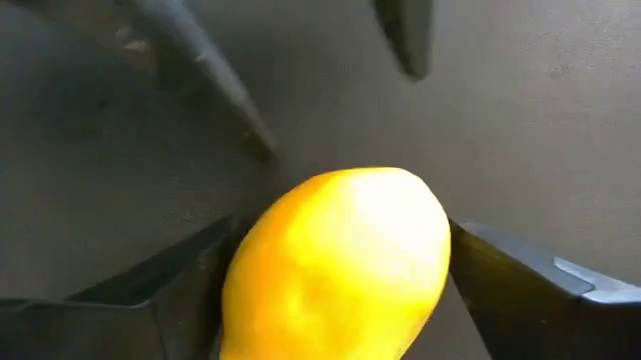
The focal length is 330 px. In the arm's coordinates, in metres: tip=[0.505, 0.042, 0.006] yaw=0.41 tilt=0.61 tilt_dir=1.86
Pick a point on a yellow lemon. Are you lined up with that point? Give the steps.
Yellow lemon: pixel (336, 265)
Where the gripper would land, going straight down: (350, 235)
Offset right in the picture ≈ -0.009 m
Offset up in the picture ≈ -0.009 m
Picture right, in the arm's axes = (cos(yaw), sin(yaw)) = (cos(0.41), sin(0.41)) = (0.917, 0.399)
Picture up, in the arm's axes = (-sin(yaw), cos(yaw)) = (-0.399, 0.917)
Move = offset right * picture right + offset up * picture up = -0.009 * (0.917, 0.399) + (-0.009) * (-0.399, 0.917) = (-0.005, -0.012) m
Goal = tip + move = (0.505, 0.042) + (-0.005, -0.012) = (0.500, 0.030) m
Distance to move = sqrt((-0.005)^2 + (-0.012)^2) = 0.013 m
Lined up (within 0.02 m)? 0.013 < 0.02, so yes
